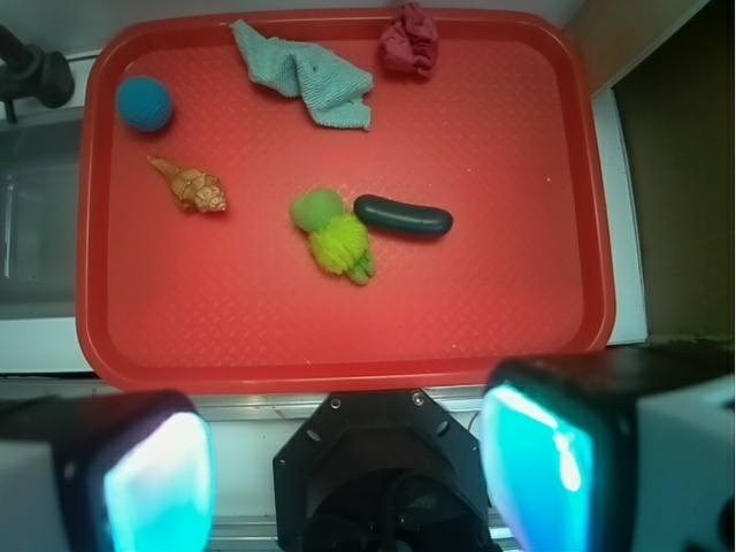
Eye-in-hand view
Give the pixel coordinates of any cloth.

x=305, y=73

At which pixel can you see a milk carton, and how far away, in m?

Not in view.

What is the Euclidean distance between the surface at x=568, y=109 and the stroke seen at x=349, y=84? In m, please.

Not in the image.

